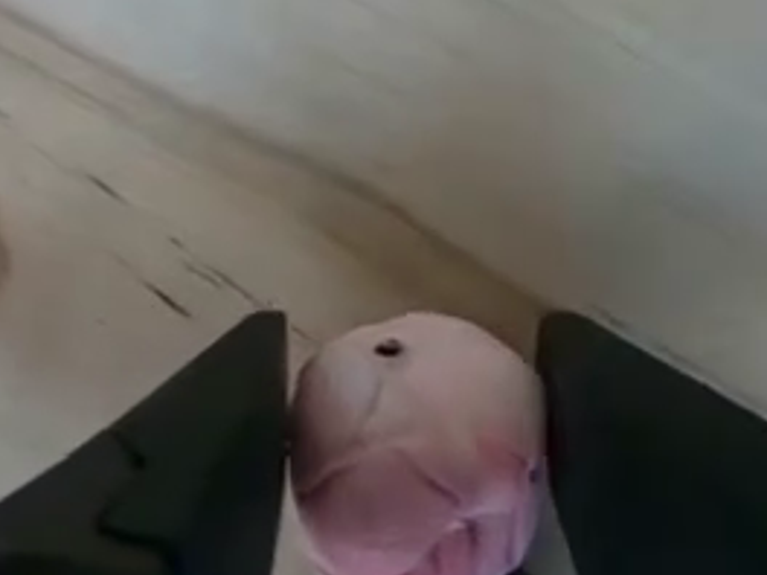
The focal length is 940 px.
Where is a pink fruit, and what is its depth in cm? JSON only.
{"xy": [416, 402], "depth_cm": 9.4}
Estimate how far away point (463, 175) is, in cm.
10.8
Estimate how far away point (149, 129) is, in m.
0.110
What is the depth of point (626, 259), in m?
0.108
